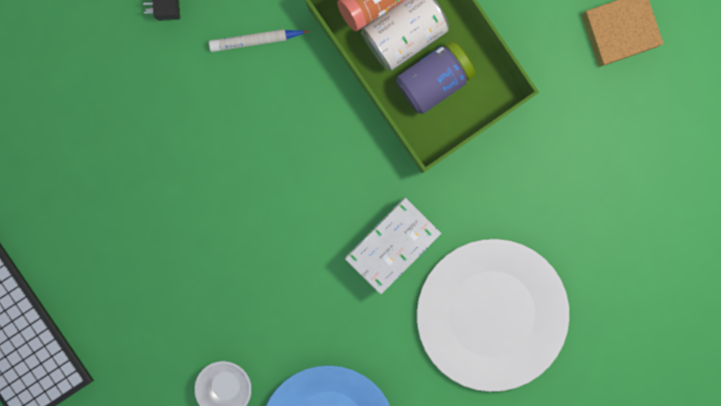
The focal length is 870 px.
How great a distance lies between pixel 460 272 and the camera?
4.287ft

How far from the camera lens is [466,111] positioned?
1.31 m

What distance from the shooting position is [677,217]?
4.303ft

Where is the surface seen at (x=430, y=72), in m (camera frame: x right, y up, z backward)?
(0.101, 0.187, -1.245)

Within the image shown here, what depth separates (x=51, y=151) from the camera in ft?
4.33

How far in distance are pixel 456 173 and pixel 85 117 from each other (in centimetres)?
56.4

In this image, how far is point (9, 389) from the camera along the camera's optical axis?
4.289ft

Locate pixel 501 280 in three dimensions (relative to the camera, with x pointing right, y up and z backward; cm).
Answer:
(21.5, -11.8, -131.1)

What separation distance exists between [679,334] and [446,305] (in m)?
0.36

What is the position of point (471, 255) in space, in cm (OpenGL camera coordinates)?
(16.7, -7.9, -130.2)

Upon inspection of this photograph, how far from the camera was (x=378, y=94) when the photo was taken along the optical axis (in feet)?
4.30

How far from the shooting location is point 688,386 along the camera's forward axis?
1315mm

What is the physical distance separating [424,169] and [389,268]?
0.497 feet

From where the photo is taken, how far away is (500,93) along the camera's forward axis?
1309mm

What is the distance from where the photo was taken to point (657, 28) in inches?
50.28
